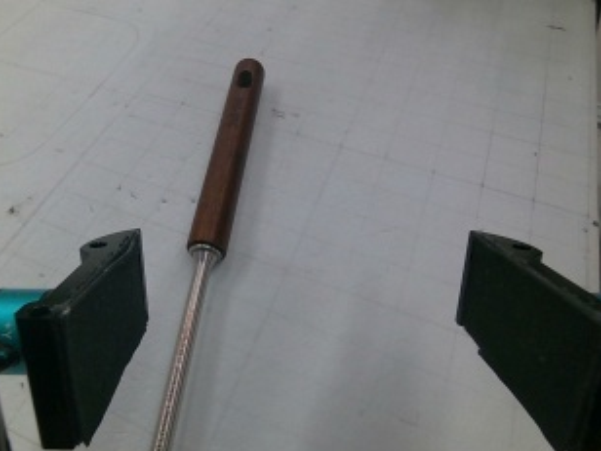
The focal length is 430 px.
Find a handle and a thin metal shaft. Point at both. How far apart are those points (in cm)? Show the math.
Handle: at (211, 229), depth: about 17.8 cm
Thin metal shaft: at (205, 254), depth: about 17.9 cm
Gap in the image plane: about 1.1 cm
Depth gap = 17.9 - 17.8 = 0.1 cm
Distance = sqrt(gap in the image plane^2 + depth gap^2) = sqrt(1.1^2 + 0.1^2) = 1.1 cm
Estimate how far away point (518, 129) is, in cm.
22.5
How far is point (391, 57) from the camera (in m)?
0.26
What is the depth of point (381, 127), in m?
0.23
